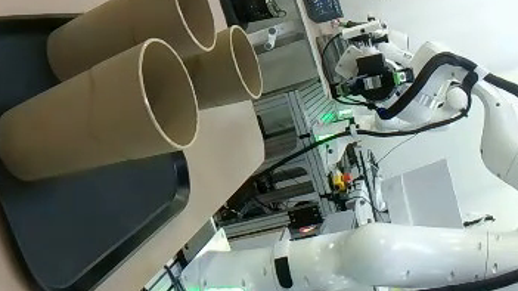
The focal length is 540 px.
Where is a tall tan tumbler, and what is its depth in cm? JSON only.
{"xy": [124, 110], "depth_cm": 35.9}
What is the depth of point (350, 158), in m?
2.734
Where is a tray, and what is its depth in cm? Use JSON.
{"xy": [76, 225], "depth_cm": 49.0}
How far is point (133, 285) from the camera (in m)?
0.557
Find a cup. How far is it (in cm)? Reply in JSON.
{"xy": [226, 73], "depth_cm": 55.8}
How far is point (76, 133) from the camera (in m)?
0.379
